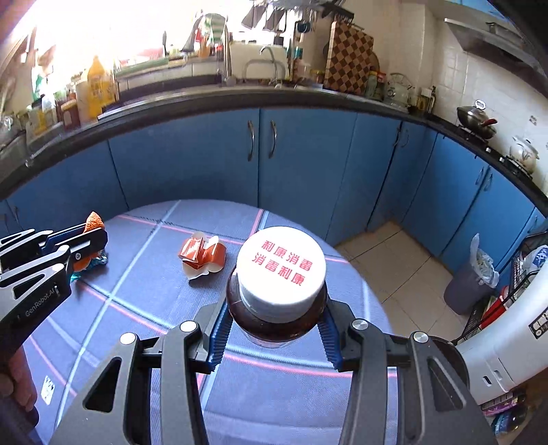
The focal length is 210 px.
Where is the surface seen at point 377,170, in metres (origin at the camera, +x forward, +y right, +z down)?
(0.886, 0.494, -0.294)

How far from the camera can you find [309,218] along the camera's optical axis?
846 millimetres

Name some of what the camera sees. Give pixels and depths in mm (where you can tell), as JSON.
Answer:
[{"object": "brown bottle", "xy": [277, 318], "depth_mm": 70}, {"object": "white appliance", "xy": [506, 329]}, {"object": "grey trash bin", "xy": [471, 280]}, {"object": "white cap", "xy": [282, 271], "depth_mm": 65}]

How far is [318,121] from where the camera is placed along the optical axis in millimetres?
562

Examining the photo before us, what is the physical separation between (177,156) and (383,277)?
108.5 centimetres

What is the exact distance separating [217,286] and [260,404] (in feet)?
0.495

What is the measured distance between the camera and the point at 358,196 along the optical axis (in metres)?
0.935

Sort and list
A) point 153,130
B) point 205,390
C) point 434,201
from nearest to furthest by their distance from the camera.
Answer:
1. point 205,390
2. point 153,130
3. point 434,201

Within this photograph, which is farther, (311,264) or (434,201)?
(434,201)

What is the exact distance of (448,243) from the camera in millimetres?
981

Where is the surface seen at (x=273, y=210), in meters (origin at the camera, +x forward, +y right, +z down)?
(0.707, 0.000, -0.076)

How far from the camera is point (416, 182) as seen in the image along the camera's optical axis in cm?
109.3

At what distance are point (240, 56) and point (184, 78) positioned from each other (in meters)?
0.262

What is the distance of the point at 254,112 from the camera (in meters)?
0.456

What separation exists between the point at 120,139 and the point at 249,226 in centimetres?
34.6

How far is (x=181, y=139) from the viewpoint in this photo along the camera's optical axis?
41.0 cm

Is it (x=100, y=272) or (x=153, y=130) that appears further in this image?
(x=153, y=130)

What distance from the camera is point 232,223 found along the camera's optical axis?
1.109 ft
